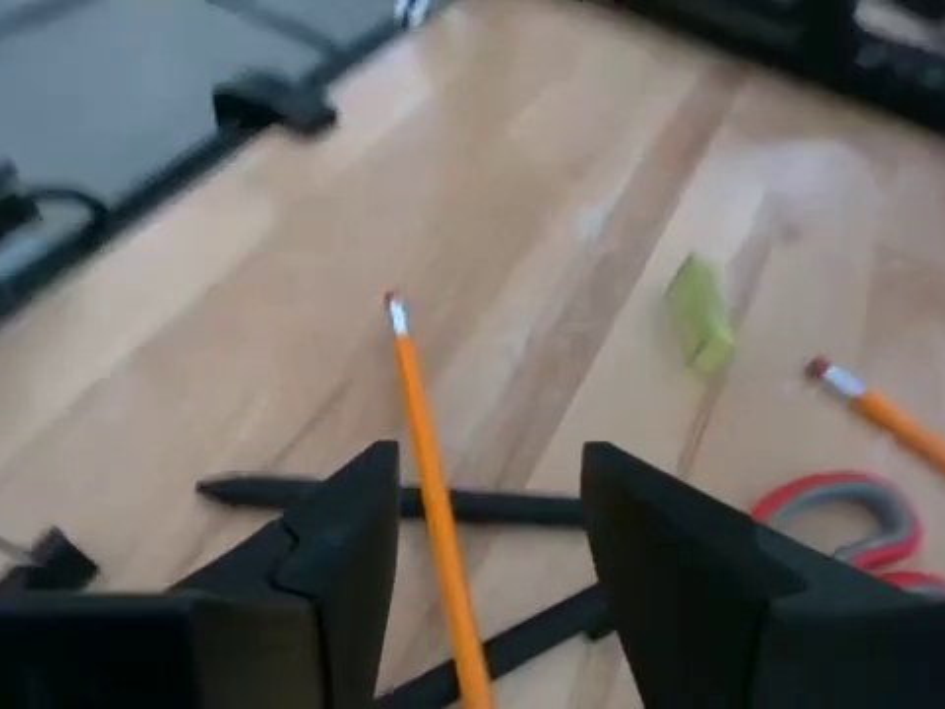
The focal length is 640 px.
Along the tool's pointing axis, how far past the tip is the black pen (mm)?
72 millimetres.

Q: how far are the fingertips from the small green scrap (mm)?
171 millimetres.

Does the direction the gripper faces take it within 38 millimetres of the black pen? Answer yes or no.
No.

